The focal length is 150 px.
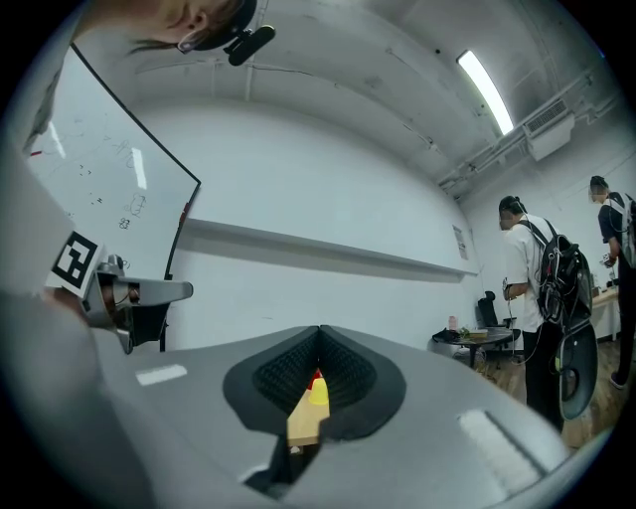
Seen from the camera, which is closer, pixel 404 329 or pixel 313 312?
pixel 313 312

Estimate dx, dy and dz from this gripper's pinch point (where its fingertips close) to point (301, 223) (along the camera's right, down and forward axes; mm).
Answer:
(-118, -236, 827)

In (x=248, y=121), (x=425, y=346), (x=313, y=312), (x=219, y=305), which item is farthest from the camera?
(x=425, y=346)

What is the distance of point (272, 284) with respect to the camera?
91.1cm

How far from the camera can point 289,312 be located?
0.895 m

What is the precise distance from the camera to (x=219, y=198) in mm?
783

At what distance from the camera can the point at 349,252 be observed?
112.0 cm

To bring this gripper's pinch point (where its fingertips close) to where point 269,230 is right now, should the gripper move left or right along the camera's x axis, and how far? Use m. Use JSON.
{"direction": "left", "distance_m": 0.294}

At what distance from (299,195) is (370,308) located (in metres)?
1.001

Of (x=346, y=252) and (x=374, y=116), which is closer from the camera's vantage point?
(x=346, y=252)

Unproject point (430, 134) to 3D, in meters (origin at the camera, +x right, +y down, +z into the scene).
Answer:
(1.561, -1.677, 1.523)

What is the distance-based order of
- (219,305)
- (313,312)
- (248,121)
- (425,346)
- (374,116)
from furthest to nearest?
(374,116) → (425,346) → (248,121) → (313,312) → (219,305)

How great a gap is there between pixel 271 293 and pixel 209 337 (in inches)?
18.21

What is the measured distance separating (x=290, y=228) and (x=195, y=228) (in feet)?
2.091

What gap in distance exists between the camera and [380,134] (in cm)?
158.6

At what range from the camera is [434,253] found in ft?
4.664

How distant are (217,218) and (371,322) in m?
1.275

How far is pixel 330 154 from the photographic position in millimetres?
1273

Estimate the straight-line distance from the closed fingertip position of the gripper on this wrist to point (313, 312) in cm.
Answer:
91.2

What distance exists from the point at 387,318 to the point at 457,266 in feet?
4.554

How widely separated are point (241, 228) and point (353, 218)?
0.774m

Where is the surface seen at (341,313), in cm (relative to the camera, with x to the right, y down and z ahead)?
(14.1, 43.6, 101.3)

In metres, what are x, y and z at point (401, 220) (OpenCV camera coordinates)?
(0.788, -0.312, 1.350)

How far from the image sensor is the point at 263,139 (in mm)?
1052

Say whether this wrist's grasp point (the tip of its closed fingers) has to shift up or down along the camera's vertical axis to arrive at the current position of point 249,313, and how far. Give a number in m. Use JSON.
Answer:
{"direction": "down", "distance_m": 0.314}

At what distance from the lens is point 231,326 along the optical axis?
29.27 inches

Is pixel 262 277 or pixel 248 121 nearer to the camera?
pixel 262 277
